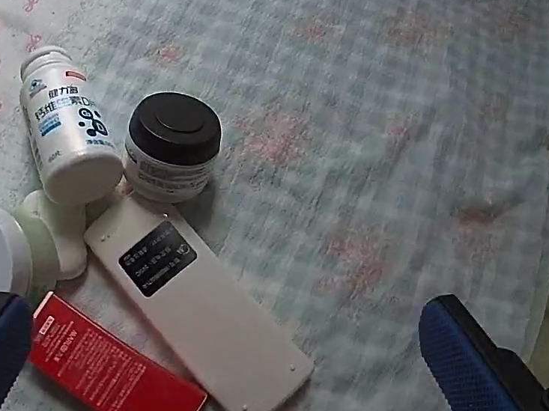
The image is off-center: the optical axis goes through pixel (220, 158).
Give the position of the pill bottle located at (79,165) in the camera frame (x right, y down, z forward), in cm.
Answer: (-7.6, 0.0, 23.5)
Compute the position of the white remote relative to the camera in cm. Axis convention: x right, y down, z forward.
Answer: (0.3, 9.8, 24.0)
